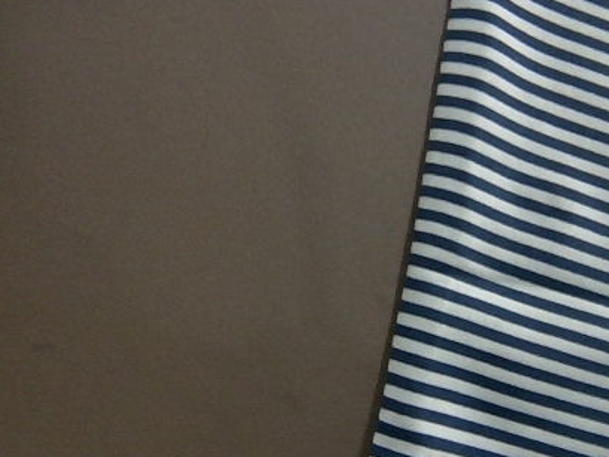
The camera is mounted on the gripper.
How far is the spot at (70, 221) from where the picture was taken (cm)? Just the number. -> 18.1
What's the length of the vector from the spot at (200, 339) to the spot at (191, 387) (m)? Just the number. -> 0.012
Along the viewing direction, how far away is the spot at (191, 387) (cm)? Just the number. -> 18.1
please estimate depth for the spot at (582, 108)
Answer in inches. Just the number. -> 8.0
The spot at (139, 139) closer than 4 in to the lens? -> No.
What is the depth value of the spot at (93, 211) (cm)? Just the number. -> 18.2
